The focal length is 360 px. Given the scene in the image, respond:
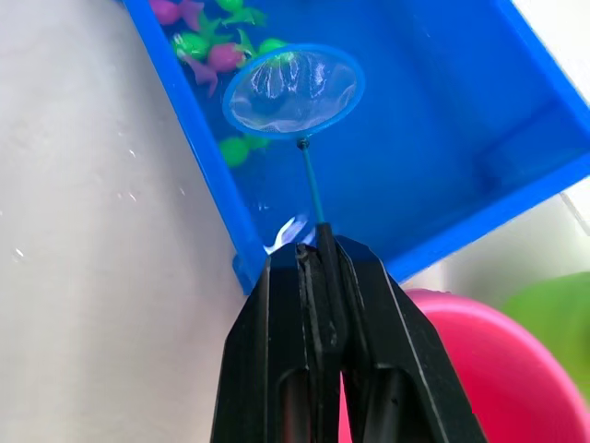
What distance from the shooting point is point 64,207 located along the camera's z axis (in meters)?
0.21

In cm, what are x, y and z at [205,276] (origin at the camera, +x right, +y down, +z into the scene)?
(-5.4, 3.4, 21.5)

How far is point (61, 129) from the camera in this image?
0.744 feet

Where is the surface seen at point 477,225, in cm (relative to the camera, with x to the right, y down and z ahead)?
(8.0, 0.3, 15.7)

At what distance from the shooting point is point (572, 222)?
252 mm

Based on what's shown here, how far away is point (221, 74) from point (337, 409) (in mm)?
205

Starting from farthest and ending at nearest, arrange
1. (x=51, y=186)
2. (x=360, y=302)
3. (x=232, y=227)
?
(x=51, y=186) > (x=232, y=227) > (x=360, y=302)

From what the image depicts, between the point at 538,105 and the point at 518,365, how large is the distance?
137mm

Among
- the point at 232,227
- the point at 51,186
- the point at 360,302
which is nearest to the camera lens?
the point at 360,302

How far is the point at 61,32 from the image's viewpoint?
244mm

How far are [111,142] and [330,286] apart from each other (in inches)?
8.30

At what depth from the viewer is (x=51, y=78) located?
0.23m

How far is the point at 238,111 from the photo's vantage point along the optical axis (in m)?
0.18

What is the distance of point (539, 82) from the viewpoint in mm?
191

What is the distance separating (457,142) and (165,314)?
0.21 metres

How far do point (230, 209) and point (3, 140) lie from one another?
17.2 centimetres

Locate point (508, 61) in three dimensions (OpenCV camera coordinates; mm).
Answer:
(121, -89, 202)

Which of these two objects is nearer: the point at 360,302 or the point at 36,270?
the point at 360,302

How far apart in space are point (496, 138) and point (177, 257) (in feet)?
0.69

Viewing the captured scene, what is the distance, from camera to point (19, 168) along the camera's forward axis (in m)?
0.22

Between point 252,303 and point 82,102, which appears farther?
point 82,102

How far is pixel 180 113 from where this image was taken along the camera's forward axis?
0.17 meters
